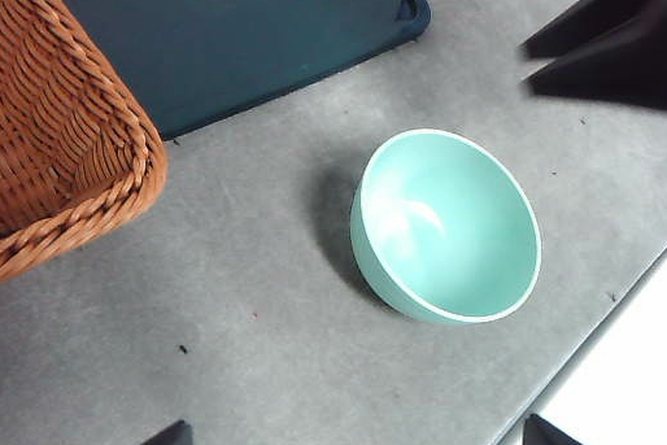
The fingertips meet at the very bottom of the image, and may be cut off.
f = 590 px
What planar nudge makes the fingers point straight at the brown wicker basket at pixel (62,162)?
14.8 centimetres to the left and 2.9 centimetres up
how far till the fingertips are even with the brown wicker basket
~19.1 centimetres
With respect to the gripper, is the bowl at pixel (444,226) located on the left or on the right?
right
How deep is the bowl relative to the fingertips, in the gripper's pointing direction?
~28.6 centimetres
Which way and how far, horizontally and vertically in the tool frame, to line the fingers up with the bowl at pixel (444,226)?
5.6 centimetres to the right and 2.7 centimetres down
